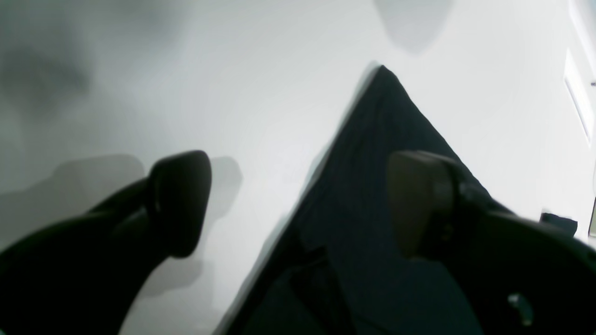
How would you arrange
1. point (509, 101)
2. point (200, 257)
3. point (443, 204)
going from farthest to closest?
point (509, 101) → point (200, 257) → point (443, 204)

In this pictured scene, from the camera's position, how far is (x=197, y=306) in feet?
0.626

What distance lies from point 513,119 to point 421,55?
0.212 meters

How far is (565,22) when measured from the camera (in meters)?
0.486

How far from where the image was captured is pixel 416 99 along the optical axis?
0.955 ft

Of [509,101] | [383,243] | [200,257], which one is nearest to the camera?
[200,257]

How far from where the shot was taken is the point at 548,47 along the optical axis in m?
0.448

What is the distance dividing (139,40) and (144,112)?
0.051 metres

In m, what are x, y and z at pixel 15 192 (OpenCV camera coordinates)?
(-0.174, 0.014, 0.149)

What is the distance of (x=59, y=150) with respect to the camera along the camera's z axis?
0.520ft

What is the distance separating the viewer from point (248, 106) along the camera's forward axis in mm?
210

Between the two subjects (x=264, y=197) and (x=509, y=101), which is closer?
(x=264, y=197)

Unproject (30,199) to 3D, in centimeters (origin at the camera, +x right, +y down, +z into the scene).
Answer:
(-16.7, 1.8, 15.2)

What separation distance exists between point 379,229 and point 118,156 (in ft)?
0.774

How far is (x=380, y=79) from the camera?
0.267 meters

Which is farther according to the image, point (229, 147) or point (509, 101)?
point (509, 101)

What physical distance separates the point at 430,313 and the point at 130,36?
15.59 inches

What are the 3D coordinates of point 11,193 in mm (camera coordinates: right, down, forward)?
(-175, 14, 148)

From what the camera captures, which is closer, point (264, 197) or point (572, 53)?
point (264, 197)

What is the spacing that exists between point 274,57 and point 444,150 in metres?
0.230

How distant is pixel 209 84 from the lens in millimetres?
197

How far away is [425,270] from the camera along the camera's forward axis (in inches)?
11.56

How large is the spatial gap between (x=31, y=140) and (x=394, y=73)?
12.15 inches
